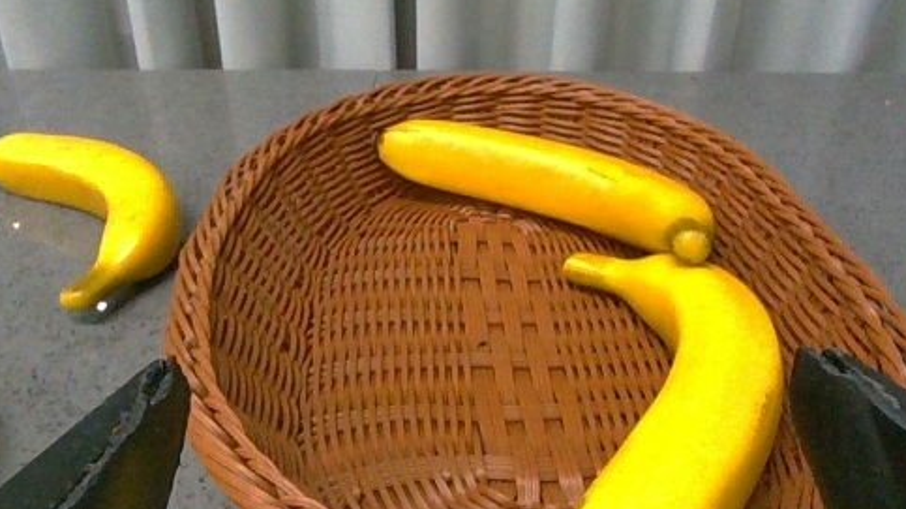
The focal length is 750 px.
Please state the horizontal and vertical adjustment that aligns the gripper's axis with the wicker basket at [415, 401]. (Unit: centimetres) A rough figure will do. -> Left by 0 centimeters, down by 15 centimeters
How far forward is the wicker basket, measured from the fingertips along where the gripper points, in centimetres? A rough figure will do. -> Around 14 centimeters
